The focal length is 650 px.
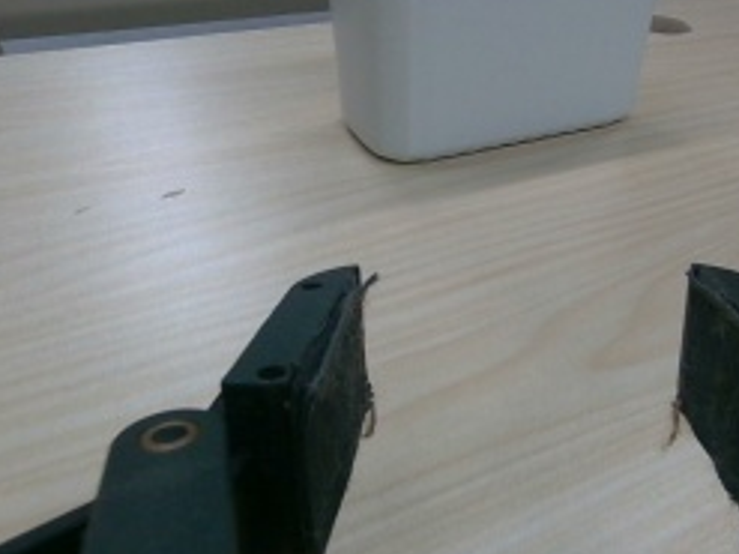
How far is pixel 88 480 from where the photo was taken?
16.4 cm

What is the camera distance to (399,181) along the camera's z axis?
27.4 cm

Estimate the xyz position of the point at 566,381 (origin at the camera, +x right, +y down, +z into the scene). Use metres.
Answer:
(0.056, 0.030, 0.179)

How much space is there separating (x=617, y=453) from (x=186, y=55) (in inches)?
13.71

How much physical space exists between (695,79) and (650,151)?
11.7 centimetres

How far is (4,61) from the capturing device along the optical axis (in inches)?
15.92

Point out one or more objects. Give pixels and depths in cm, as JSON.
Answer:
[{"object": "bin", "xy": [489, 19], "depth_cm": 25.3}]

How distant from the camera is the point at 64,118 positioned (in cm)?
33.2

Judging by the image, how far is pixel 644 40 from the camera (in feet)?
0.944

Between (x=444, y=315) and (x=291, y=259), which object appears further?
(x=291, y=259)

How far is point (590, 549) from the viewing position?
139mm

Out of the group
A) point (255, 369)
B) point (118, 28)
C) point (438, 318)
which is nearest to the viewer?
point (255, 369)

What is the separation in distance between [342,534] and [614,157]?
0.712 feet

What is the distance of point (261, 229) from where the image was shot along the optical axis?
0.248m

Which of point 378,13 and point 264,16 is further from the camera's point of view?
point 264,16

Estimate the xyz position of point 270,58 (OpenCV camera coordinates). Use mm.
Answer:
(-57, -130, 399)

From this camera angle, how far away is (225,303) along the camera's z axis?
0.214 metres

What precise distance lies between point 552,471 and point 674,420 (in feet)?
0.130
